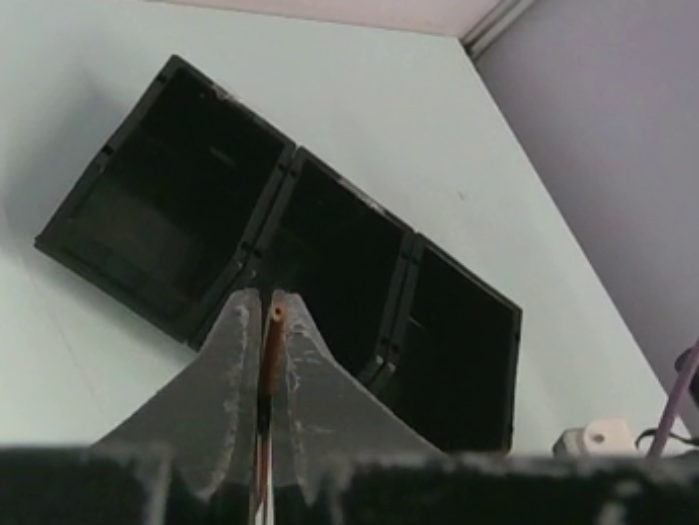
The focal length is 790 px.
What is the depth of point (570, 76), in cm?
101.5
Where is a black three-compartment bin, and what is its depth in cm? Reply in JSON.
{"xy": [199, 203], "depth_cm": 64.1}
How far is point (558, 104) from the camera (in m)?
1.03
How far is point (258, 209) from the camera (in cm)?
56.6
